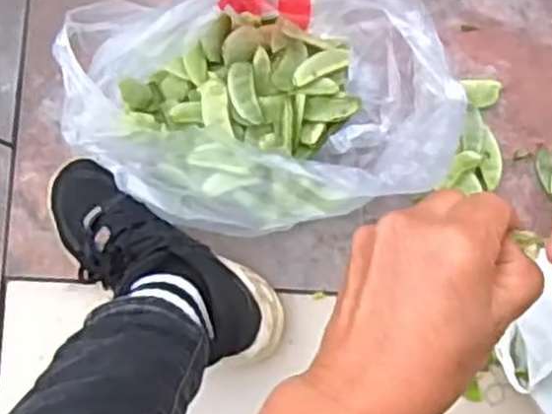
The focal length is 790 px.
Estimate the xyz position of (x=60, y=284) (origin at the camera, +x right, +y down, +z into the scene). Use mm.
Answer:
(-198, 71, 735)

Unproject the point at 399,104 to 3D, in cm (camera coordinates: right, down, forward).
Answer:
(10.6, -8.7, 66.4)

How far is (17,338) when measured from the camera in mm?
728

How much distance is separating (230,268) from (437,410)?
14.72 inches

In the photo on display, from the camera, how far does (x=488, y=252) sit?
1.021ft

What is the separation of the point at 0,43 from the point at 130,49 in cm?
18.5

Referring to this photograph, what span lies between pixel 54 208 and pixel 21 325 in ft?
0.38

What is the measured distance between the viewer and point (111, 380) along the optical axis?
47.2 centimetres

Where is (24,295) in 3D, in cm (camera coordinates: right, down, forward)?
(-23.0, 8.1, 73.4)

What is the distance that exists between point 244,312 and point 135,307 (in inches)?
4.13

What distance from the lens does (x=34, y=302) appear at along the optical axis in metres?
0.73

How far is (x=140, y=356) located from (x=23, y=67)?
1.216ft

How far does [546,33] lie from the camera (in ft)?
2.29

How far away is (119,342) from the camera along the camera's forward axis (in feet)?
1.70

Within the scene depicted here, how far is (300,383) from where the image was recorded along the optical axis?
0.31 metres

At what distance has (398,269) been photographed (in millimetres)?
310

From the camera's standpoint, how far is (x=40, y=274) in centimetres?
73.7
